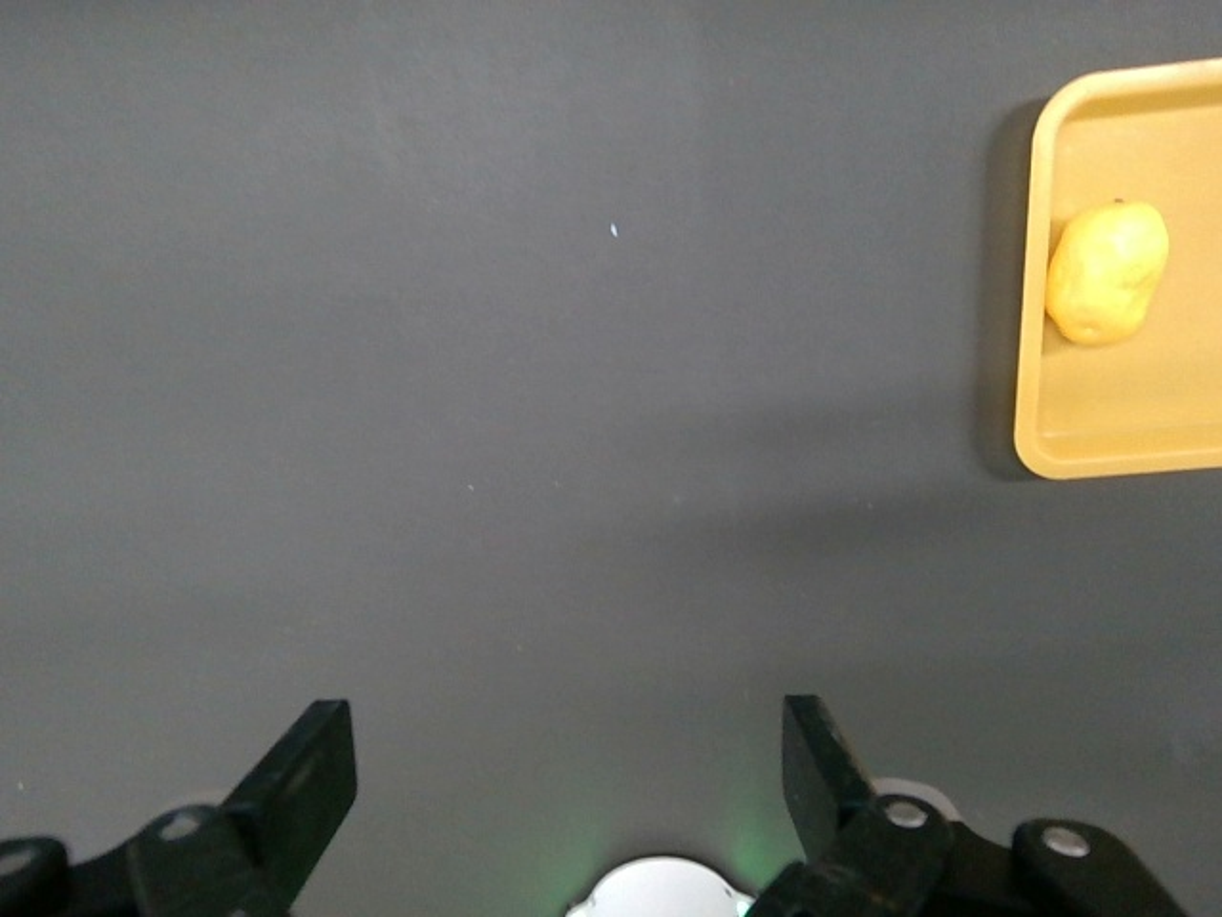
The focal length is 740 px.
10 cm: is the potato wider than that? No.
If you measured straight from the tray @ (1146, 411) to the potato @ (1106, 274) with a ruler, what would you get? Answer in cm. The potato lies at a distance from the tray of about 13.1 cm.
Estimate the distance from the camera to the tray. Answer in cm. From the lens, the tray is about 53.3 cm away.
